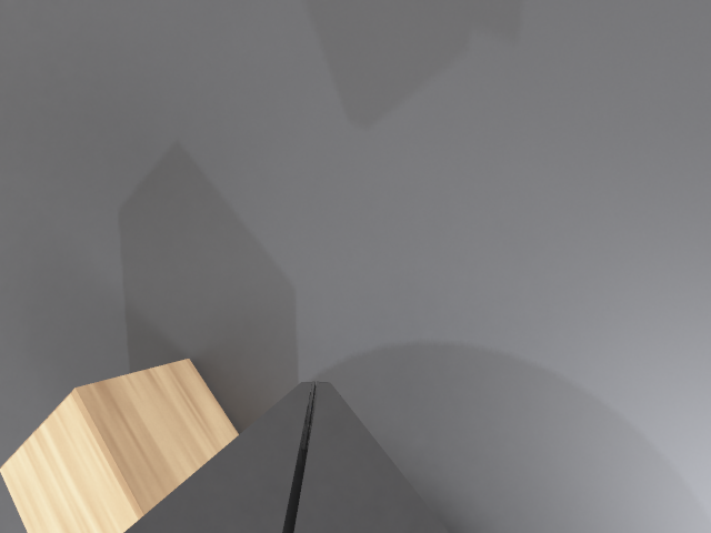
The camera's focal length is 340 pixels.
The block located at 116,450, left or right of the fingertips, and how much in centimeters? Return JSON. Use signs: + is right.
=> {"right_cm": -6.4}
Point 202,84, left or right of the fingertips, and how much in centimeters? Return JSON. Count right as positive.
=> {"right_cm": -6.5}
Point 528,187, left or right of the fingertips, and how much in centimeters? Return JSON. Positive means right.
=> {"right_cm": 7.1}
Point 686,386, left or right of the fingertips, and how much in centimeters? Return JSON. Positive means right.
=> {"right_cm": 11.1}
